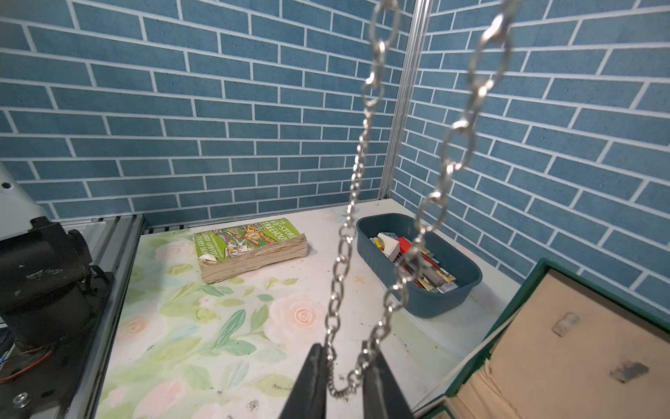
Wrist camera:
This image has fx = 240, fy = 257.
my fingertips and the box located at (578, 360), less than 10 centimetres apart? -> No.
